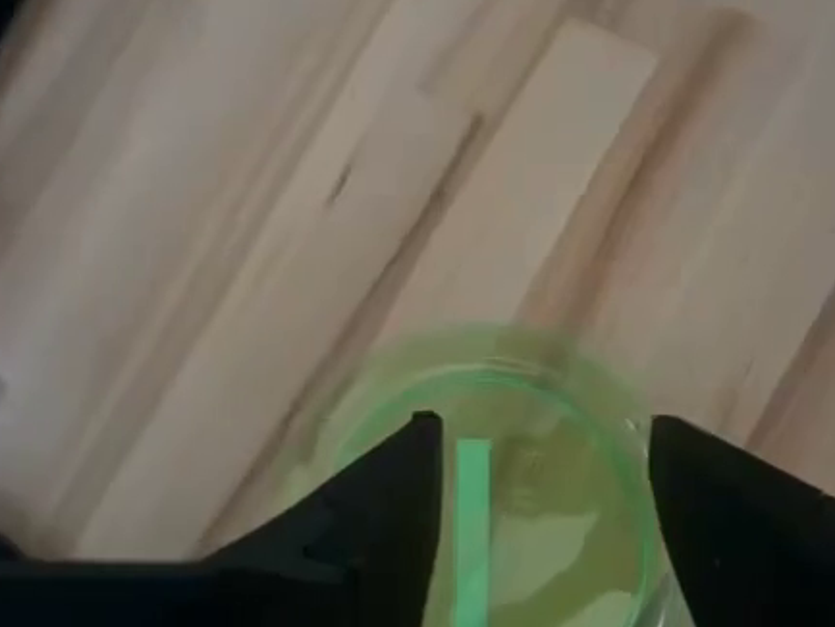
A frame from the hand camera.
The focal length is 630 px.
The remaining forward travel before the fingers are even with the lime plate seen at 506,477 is 9.4 centimeters.
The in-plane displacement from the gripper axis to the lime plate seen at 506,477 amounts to 0.8 centimeters to the left and 6.5 centimeters down.
